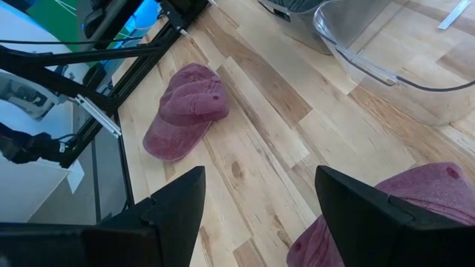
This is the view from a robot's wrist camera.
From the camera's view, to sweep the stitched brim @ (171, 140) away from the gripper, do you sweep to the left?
yes
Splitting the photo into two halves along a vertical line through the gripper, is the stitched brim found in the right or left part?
left
